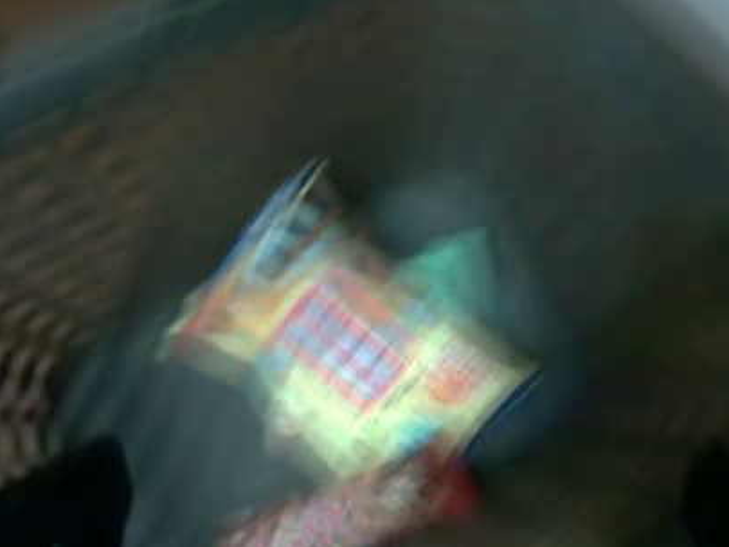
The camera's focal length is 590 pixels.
(1) Distance of pixel (254,161) from camera < 60 centimeters? Answer yes or no.
Solution: yes
(2) I'd like to know which is nearer the camera: pixel (157,135) or pixel (101,405).
Solution: pixel (157,135)
(3) Next: pixel (375,99) or pixel (0,94), which is closer to the camera?
Solution: pixel (0,94)
(4) What's the straight distance from pixel (101,405) over to pixel (375,99) in centimetres? A rough figure will do. Digits only.
Solution: 29
(5) Depth to pixel (227,283), please. (in centimetres) A rough figure will do. Digits only.
Solution: 42
